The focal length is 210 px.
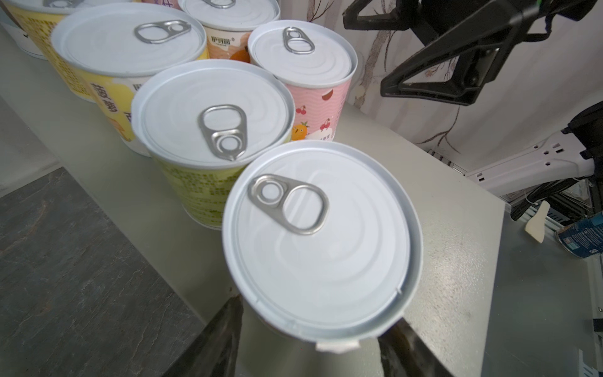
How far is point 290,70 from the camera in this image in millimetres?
129

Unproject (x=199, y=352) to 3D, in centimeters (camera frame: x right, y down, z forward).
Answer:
(-3.3, 4.7, 6.3)

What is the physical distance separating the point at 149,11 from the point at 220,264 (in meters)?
0.160

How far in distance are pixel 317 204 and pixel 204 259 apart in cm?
8.2

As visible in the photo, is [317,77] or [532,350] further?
[532,350]

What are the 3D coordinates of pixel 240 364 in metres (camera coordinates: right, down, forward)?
(-0.033, 0.079, 0.100)

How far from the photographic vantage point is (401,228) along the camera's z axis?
0.084m

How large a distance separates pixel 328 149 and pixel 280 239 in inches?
1.81

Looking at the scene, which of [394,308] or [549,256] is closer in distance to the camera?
[394,308]

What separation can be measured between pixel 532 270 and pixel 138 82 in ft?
2.803

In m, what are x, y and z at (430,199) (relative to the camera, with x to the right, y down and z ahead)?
(0.099, 0.010, 0.170)

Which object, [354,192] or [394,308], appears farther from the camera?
[354,192]

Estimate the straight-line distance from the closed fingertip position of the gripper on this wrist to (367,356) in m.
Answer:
0.048

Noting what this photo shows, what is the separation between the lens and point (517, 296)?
51.0 centimetres

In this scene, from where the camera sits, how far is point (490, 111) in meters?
0.573

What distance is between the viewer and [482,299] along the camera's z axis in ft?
0.440

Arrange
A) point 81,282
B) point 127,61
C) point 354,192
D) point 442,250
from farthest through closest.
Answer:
point 81,282 → point 442,250 → point 127,61 → point 354,192

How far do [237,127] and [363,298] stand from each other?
84mm

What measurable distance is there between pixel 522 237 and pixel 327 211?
0.815 m

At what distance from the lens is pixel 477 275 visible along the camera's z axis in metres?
0.142

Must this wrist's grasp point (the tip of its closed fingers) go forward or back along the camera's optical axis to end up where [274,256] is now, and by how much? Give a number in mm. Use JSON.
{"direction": "back", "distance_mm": 23}

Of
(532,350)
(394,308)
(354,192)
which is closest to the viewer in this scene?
(394,308)

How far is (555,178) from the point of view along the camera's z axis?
0.341 metres

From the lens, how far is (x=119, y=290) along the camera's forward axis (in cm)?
39.2

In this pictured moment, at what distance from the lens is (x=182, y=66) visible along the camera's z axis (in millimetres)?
112

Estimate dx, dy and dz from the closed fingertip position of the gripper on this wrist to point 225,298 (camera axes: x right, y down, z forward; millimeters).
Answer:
(-44, 6, 20)

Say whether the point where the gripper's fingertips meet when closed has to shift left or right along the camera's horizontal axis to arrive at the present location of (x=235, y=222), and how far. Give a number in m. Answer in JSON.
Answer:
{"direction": "left", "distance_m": 0.026}
